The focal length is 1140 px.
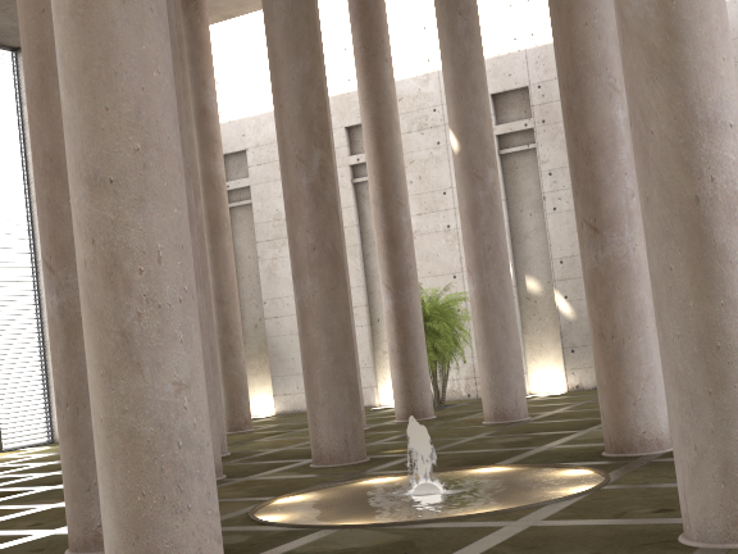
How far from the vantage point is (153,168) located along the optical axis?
24.9ft

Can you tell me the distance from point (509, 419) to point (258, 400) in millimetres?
12413

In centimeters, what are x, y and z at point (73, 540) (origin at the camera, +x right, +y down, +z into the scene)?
(-284, 253, 1084)

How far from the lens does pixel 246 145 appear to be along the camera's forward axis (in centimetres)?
3136

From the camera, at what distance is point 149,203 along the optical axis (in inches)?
298

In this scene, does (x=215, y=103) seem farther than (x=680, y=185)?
Yes

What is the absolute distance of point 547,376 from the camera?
2743 cm

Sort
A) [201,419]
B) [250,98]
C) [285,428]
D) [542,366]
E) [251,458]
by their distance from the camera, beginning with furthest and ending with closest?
[250,98]
[542,366]
[285,428]
[251,458]
[201,419]

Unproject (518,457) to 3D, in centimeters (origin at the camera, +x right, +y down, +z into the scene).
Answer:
(194, 235, 1492)

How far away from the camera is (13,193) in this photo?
29379mm

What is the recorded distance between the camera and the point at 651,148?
8.39 m

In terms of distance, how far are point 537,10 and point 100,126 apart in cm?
2126

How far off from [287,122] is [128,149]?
361 inches

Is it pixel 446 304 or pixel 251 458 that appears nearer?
pixel 251 458

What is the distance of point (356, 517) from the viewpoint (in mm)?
11305

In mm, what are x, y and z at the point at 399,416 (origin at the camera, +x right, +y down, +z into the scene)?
(613, 2855, 23396)

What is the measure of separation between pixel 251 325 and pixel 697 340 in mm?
24042

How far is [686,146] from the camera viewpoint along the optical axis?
8219mm

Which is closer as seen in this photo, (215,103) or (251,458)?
(251,458)

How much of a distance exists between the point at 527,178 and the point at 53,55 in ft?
59.2

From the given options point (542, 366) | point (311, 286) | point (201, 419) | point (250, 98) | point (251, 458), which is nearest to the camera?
point (201, 419)

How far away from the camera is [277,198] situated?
3089 centimetres

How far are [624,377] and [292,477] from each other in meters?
4.65
